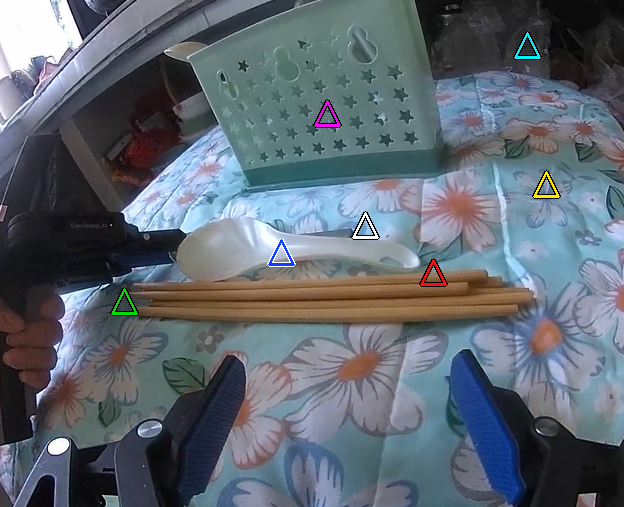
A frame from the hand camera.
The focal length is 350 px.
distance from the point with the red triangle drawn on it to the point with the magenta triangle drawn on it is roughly 14.4 cm
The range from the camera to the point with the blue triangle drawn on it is 21.6 cm.
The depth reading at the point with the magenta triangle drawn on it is 23.8 cm.
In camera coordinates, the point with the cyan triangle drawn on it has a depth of 40.7 cm.
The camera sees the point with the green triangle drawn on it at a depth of 24.8 cm.
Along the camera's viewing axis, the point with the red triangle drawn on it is 15.9 cm out.
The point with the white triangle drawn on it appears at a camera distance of 21.0 cm.
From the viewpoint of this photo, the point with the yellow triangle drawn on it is 19.0 cm away.
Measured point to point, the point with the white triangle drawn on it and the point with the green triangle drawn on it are 19.5 cm apart.
